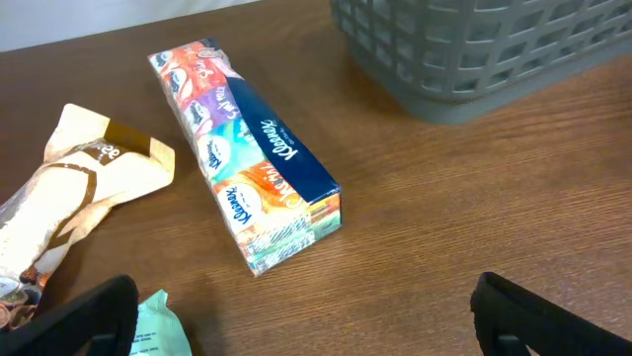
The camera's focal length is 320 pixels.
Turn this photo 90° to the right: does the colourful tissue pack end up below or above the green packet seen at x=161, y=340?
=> below
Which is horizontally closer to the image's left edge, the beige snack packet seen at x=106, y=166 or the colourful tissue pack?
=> the beige snack packet
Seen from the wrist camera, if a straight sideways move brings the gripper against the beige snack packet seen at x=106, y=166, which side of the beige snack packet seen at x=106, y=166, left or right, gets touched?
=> right
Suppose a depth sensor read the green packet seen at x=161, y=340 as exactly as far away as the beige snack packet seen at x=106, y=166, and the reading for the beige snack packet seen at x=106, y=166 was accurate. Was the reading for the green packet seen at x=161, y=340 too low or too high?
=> too high
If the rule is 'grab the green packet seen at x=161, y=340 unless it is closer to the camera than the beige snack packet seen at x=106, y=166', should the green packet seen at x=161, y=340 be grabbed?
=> no
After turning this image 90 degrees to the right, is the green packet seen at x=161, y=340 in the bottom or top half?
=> top
